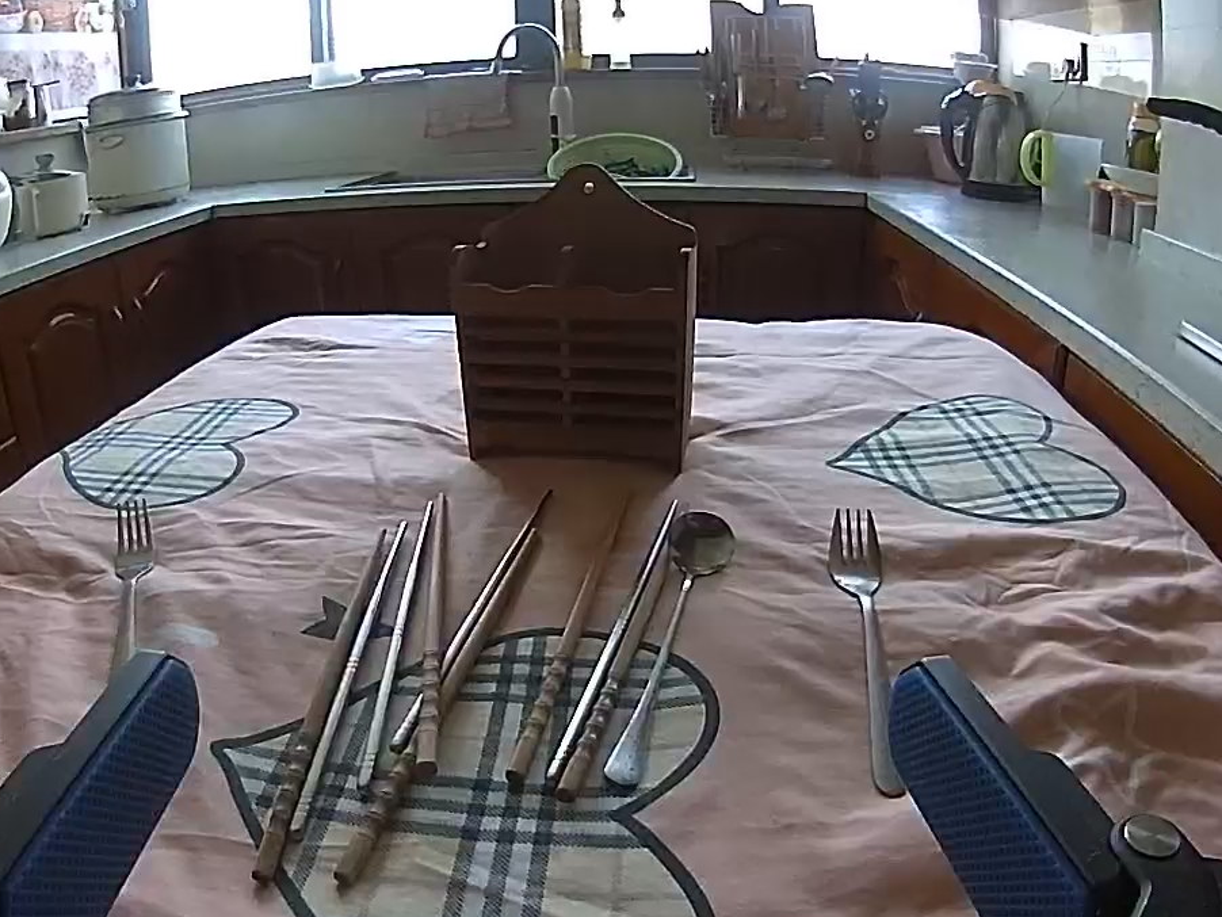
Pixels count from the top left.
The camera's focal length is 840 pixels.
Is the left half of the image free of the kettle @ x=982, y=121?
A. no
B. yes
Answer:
B. yes
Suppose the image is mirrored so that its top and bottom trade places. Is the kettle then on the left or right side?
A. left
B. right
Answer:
B. right
